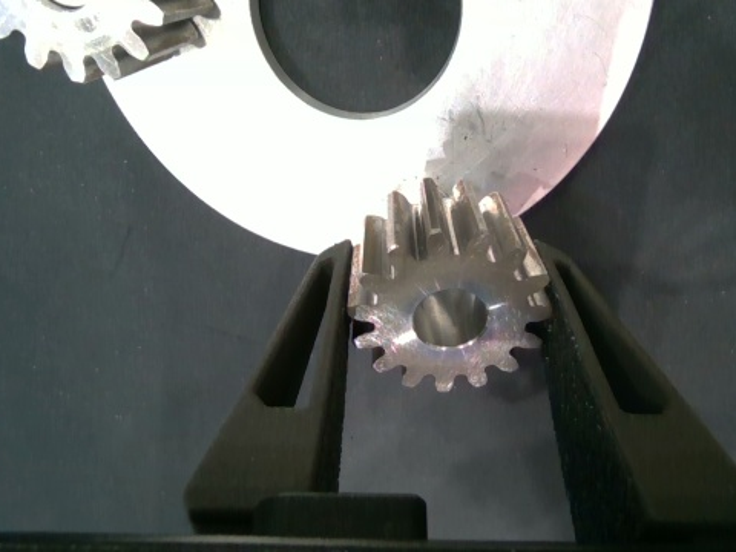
From the viewpoint of this photo, the smaller gear at pixel (448, 307) is 10.6 cm away.
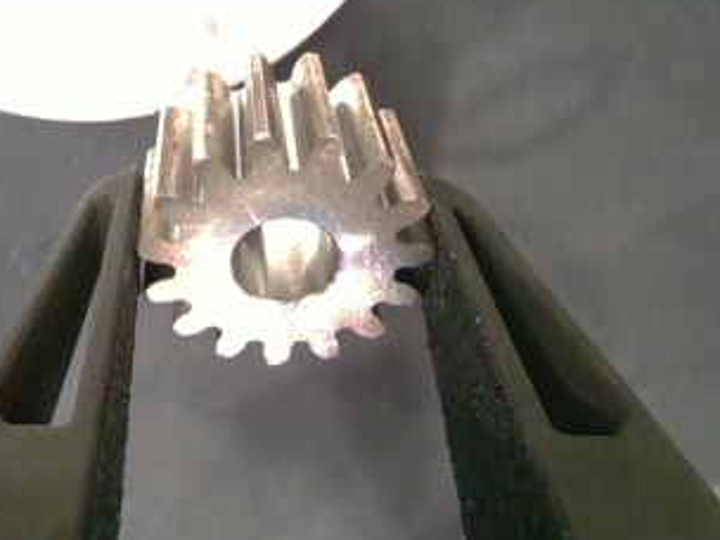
From the viewpoint of this photo, the smaller gear at pixel (268, 171) is 9.9 cm away.
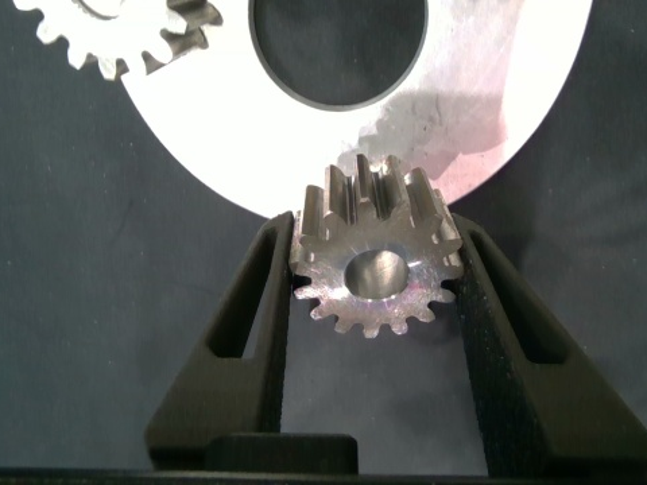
From the viewpoint of this photo, the smaller gear at pixel (372, 263) is 11.1 cm away.
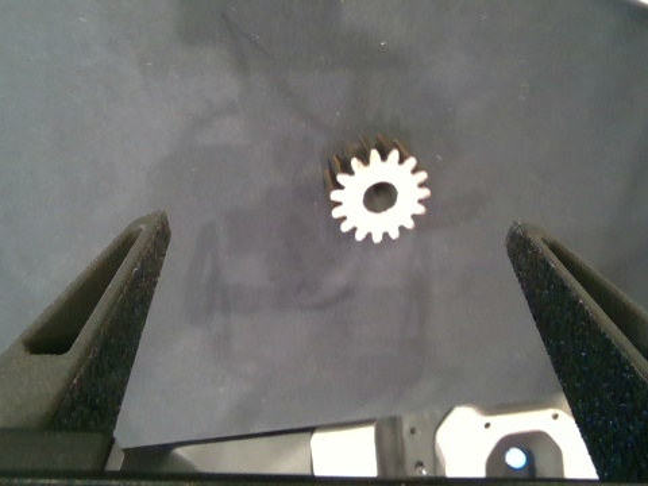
From the viewpoint of this photo, the smaller gear at pixel (380, 196) is 19.2 cm away.
